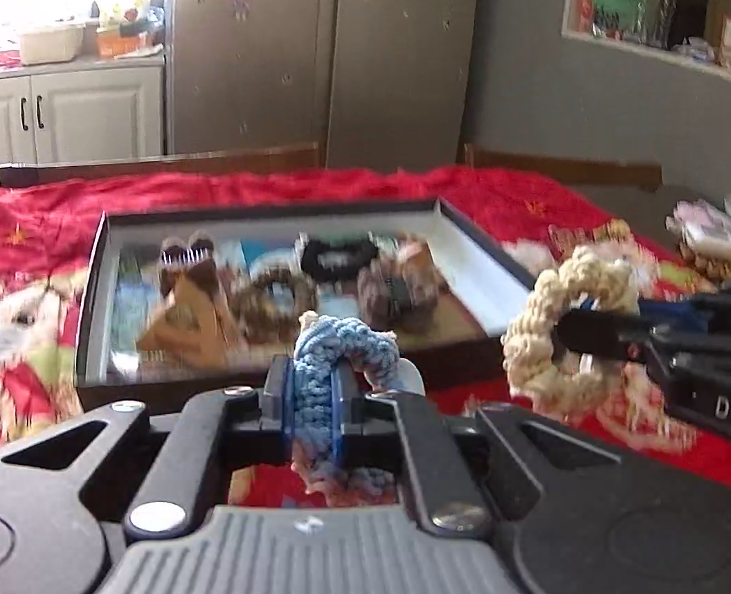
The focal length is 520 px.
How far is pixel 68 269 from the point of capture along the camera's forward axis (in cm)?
37.8

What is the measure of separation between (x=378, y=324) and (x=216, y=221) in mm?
178

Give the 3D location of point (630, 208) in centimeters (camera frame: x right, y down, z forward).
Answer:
(42.9, -13.0, 74.2)

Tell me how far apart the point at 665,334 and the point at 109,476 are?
17.3 cm

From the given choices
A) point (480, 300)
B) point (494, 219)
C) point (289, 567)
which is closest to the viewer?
point (289, 567)

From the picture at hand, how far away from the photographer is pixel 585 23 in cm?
112.8

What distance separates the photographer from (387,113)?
146.9 centimetres

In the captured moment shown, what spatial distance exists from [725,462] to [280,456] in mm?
322

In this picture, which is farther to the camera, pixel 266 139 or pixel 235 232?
pixel 266 139

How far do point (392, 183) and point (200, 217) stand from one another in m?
0.27

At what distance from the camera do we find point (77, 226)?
428 millimetres

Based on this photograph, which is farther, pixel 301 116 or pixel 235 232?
pixel 301 116

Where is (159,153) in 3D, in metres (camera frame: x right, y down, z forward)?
(-0.694, -0.481, 1.596)

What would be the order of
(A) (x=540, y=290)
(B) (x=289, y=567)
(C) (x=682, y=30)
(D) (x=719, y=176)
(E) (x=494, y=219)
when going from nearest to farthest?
(B) (x=289, y=567) → (A) (x=540, y=290) → (E) (x=494, y=219) → (D) (x=719, y=176) → (C) (x=682, y=30)

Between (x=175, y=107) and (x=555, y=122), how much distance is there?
1.04 m

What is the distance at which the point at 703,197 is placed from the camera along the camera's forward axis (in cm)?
92.5

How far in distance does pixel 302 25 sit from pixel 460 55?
526 millimetres

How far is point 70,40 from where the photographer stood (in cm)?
137.2

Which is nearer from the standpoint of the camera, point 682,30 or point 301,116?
point 682,30

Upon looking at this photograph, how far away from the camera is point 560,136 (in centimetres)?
131.0

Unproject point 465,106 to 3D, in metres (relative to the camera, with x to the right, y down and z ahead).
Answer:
(0.352, -0.640, 1.649)

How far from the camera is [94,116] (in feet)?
4.74

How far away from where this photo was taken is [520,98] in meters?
1.41
